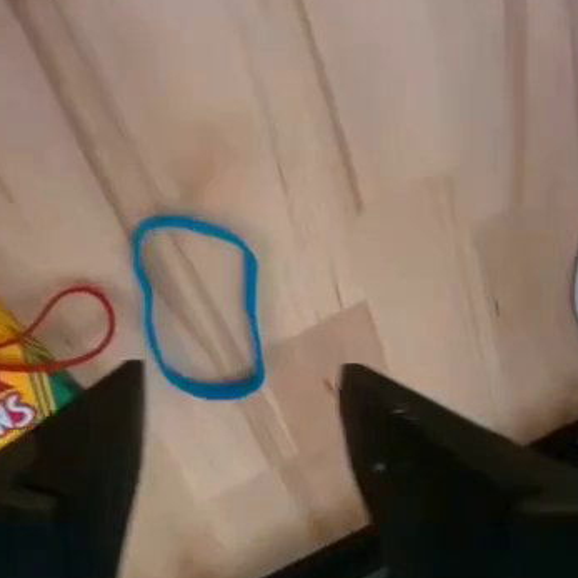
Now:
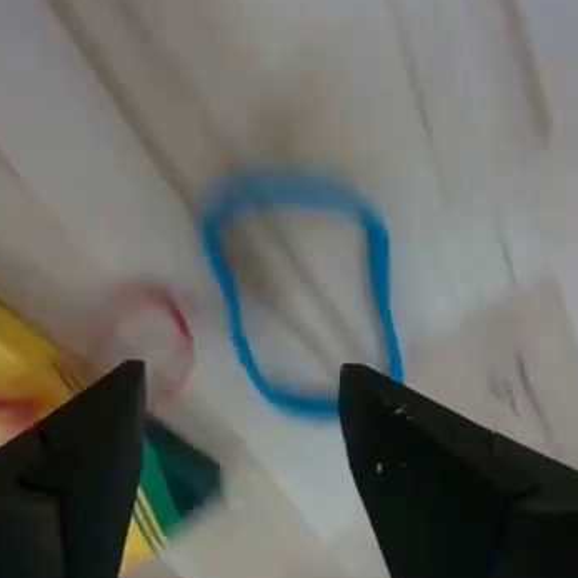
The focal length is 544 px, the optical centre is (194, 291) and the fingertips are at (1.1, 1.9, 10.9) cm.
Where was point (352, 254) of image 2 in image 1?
[233, 275]
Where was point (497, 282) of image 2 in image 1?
[330, 307]
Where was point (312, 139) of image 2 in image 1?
[211, 193]
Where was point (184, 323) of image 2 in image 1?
[112, 312]
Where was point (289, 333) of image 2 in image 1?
[182, 327]
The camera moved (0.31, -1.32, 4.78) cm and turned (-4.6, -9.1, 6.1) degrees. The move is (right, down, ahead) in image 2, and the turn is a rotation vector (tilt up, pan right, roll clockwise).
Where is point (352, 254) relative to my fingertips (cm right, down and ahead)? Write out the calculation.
Match in image 1: (233, 275)
Lens distortion: small
Corrected for the turn = (233, 275) rotated by (4.6, 9.1, -6.1) degrees = (318, 221)
Parallax in x = 318 - 352 = -34 px
Pixels from centre = 318 - 194 = 124 px
Depth = (focal length * move right - pixels from centre * move ahead) / parallax = (544 * 0.31 - 124 * 4.78) / (-34) = (168.64 - 592.72) / (-34) = -424.08 / (-34) = 12.5 cm
Right of the camera = (x - centre x) * depth / focal length = (352 - 194) * 12.5 / 544 = 3.6 cm
Down from the camera = (y - centre y) * depth / focal length = (254 - 291) * 12.5 / 544 = -0.9 cm
From the fingertips = (right, down, depth) - fingertips = (3.6, -0.9, 12.5) - (1.1, 1.9, 10.9) = (2.5, -2.8, 1.6) cm
Between the fingers? no
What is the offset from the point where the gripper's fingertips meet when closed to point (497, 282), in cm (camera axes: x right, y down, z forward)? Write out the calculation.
Match in image 1: (330, 307)
Lens distortion: small
Corrected for the turn = (330, 307) rotated by (4.6, 9.1, -6.1) degrees = (425, 243)
Parallax in x = 425 - 497 = -72 px
Pixels from centre = 425 - 194 = 231 px
Depth = (focal length * move right - pixels from centre * move ahead) / parallax = (544 * 0.31 - 231 * 4.78) / (-72) = (168.64 - 1104.18) / (-72) = -935.54 / (-72) = 13.0 cm
Right of the camera = (x - centre x) * depth / focal length = (497 - 194) * 13.0 / 544 = 7.2 cm
Down from the camera = (y - centre y) * depth / focal length = (282 - 291) * 13.0 / 544 = -0.2 cm
From the fingertips = (right, down, depth) - fingertips = (7.2, -0.2, 13.0) - (1.1, 1.9, 10.9) = (6.1, -2.1, 2.1) cm
Between the fingers? no
